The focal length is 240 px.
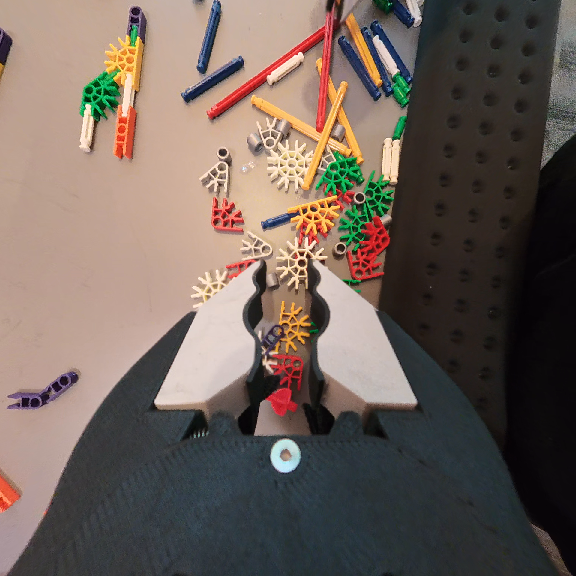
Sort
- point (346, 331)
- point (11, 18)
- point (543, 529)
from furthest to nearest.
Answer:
point (11, 18), point (543, 529), point (346, 331)

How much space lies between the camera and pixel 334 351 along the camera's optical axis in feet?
0.253

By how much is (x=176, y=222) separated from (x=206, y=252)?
0.032 metres

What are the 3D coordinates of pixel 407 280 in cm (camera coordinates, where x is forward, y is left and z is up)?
(17.1, -8.5, 0.5)

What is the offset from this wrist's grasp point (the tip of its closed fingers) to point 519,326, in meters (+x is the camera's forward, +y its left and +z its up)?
(0.020, -0.164, -0.043)

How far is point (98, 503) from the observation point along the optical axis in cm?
4.3

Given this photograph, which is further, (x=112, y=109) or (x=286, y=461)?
(x=112, y=109)

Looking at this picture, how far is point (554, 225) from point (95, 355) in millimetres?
332

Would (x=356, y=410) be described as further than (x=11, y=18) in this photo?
No

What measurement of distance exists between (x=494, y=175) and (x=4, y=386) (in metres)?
0.386

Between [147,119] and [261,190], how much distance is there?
10.3 cm

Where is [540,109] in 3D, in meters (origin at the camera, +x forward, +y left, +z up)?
(0.176, -0.184, 0.129)

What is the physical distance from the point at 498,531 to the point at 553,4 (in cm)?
32.7

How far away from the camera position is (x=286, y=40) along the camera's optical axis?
0.629 feet

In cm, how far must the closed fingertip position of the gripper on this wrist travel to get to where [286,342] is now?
6.5

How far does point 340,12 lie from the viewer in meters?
0.159

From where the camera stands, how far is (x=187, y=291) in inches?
7.21

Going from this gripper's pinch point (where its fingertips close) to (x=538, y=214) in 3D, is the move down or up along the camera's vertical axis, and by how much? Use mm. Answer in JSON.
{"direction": "up", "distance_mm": 37}

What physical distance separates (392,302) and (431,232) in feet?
0.185

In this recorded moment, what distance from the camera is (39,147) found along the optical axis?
0.598 feet

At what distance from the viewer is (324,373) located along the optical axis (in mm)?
70

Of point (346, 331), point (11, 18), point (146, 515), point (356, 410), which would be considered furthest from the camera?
point (11, 18)

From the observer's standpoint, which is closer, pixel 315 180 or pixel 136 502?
pixel 136 502

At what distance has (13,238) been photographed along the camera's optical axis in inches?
7.07

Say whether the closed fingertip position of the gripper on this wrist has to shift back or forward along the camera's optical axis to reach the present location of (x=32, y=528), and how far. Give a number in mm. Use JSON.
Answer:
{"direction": "forward", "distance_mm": 22}

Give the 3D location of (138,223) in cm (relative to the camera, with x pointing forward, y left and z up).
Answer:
(18.4, 11.4, 4.9)

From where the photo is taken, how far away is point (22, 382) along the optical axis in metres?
0.177
